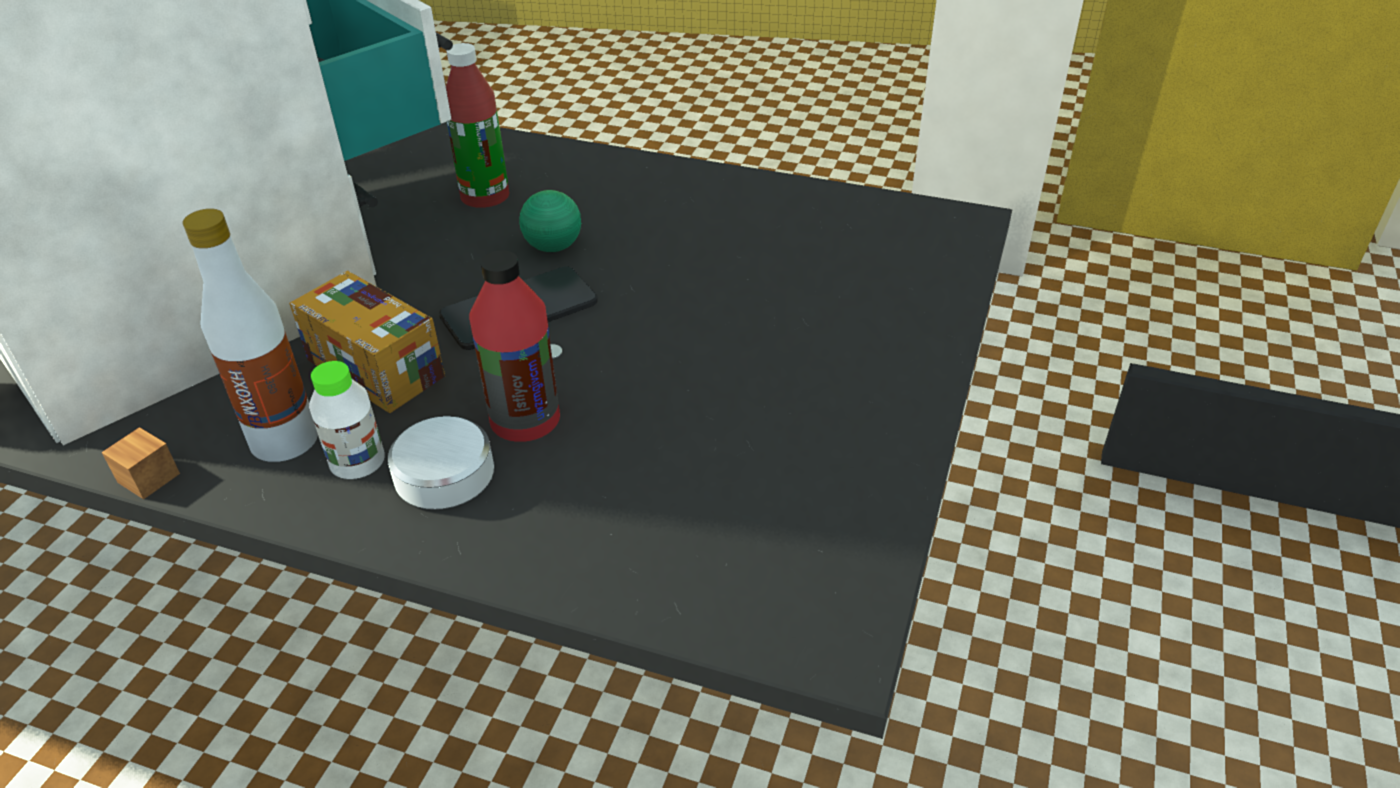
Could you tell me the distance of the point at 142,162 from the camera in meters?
0.91

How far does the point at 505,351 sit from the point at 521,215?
30.8 centimetres

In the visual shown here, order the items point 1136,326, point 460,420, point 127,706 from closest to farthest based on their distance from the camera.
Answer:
point 460,420
point 127,706
point 1136,326

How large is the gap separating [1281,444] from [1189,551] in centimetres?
23.8

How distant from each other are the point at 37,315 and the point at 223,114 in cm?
22.7

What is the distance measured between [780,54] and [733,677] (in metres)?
2.84

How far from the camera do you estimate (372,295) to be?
102.6cm

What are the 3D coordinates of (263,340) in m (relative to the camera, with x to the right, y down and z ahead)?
(-0.354, -0.043, 0.885)

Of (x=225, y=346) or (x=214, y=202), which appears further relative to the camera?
(x=214, y=202)

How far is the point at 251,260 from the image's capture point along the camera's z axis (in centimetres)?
101.8

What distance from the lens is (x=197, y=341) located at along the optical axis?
3.352ft

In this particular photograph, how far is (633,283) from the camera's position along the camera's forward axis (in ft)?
3.79

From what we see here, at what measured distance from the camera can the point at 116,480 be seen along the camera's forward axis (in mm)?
943

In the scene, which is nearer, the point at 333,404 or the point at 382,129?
the point at 333,404

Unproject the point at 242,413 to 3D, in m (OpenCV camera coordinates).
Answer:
(-0.389, 0.017, 0.928)

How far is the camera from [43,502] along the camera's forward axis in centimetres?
196.8

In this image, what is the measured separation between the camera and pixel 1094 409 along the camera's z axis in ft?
6.93
